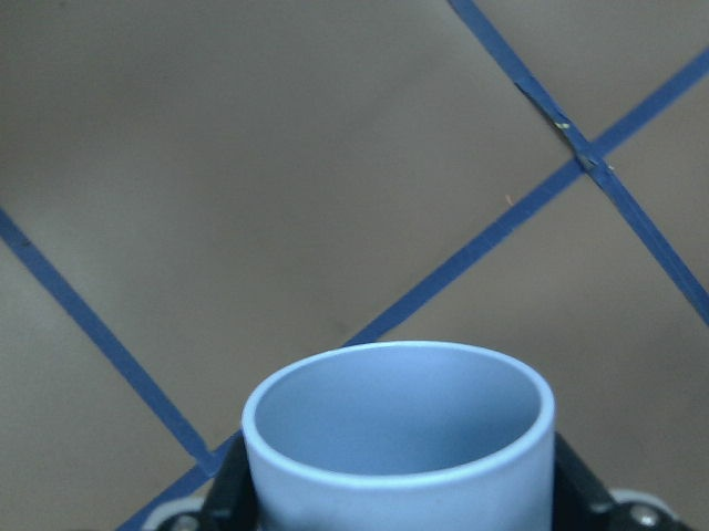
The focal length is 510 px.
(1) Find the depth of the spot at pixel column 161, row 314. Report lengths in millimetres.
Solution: 249 millimetres.
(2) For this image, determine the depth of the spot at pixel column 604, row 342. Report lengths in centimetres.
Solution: 25.6 centimetres.
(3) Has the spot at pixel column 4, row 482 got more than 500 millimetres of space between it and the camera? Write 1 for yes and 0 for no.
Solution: 0
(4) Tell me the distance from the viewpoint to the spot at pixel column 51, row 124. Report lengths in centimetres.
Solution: 24.5 centimetres.
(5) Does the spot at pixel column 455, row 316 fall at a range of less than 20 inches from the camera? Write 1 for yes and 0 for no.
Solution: 1
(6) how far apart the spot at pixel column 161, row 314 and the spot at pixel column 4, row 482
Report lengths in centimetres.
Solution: 11.2 centimetres.
